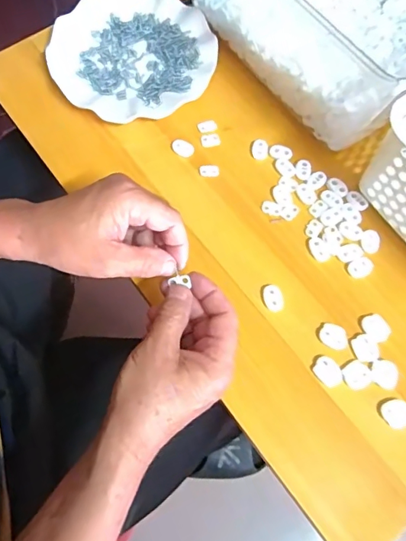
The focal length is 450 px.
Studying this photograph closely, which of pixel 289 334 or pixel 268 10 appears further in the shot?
pixel 268 10

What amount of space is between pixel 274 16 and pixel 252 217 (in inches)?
8.96

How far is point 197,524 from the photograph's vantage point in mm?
900

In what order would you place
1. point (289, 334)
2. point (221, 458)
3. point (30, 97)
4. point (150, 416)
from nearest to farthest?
point (150, 416), point (289, 334), point (30, 97), point (221, 458)

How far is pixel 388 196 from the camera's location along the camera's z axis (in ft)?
1.39

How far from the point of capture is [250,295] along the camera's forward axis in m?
0.42

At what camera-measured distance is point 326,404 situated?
400mm

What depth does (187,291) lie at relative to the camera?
0.36 meters

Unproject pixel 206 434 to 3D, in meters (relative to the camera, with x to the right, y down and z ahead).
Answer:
(0.000, 0.170, 0.500)

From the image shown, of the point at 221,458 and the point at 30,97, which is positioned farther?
the point at 221,458

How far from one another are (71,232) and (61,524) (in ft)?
0.63

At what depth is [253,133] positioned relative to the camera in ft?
1.55

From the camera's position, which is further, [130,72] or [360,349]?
[130,72]

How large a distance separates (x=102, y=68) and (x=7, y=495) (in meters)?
0.44

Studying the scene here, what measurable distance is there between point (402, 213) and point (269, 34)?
0.24m

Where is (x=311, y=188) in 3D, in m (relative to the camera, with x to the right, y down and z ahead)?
(0.106, -0.084, 0.460)

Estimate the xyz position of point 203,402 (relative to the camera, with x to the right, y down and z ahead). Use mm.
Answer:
(-2, 91, 328)

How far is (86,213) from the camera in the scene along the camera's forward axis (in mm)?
315

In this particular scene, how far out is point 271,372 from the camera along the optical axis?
405 millimetres

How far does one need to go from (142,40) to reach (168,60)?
0.04 m

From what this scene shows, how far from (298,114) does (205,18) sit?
0.16 meters

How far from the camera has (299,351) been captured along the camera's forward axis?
410 mm

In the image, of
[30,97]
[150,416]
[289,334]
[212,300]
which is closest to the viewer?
[150,416]
